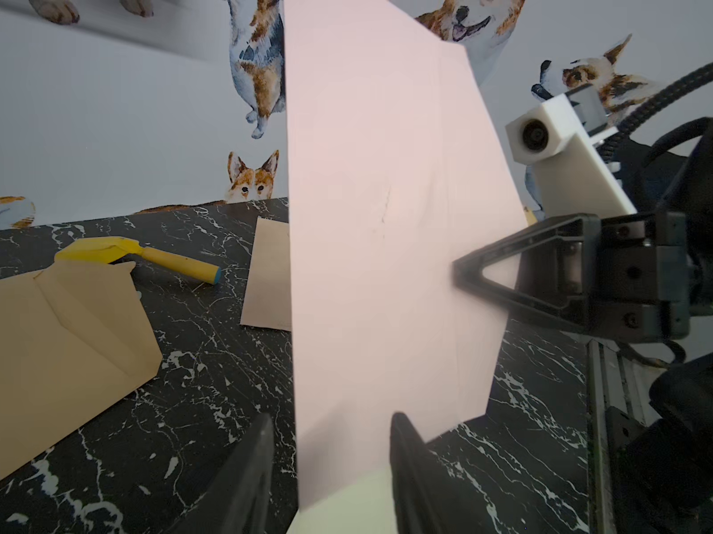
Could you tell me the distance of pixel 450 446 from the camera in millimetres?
328

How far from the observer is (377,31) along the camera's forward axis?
0.15 metres

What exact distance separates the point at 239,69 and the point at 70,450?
23.80 inches

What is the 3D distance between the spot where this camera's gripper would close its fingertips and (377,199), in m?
0.09

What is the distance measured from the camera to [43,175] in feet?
1.29

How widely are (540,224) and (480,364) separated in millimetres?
89

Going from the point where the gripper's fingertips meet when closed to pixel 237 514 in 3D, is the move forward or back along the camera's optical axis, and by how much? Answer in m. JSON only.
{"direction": "back", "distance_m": 0.034}

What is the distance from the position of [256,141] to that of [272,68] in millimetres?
144

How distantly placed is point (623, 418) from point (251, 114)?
2.619 feet

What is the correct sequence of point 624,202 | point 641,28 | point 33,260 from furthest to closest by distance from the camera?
point 641,28 > point 33,260 > point 624,202

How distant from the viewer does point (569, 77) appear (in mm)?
574

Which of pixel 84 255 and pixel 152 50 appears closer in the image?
pixel 84 255

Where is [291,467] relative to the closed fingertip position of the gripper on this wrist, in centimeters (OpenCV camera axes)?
(-4.9, 11.2, 16.0)

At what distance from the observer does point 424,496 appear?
2.60 inches

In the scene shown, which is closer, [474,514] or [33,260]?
[474,514]

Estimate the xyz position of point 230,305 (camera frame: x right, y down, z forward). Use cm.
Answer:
(-16.9, 4.8, 38.6)

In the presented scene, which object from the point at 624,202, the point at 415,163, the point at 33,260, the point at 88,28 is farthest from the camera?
the point at 88,28

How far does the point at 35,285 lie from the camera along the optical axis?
308mm

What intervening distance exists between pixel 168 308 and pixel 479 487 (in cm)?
38.1

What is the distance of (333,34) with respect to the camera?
131mm

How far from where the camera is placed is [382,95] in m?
0.15

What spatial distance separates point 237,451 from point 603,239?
210mm

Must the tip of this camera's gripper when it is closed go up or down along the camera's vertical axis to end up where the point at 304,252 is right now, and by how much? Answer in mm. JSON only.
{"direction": "up", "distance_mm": 54}

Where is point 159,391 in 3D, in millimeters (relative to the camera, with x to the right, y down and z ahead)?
(-184, 108, 267)

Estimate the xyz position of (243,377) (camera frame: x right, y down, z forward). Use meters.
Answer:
(-0.120, 0.108, 0.308)

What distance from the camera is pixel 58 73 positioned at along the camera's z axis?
36.4 centimetres

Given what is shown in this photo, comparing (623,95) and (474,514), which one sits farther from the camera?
(623,95)
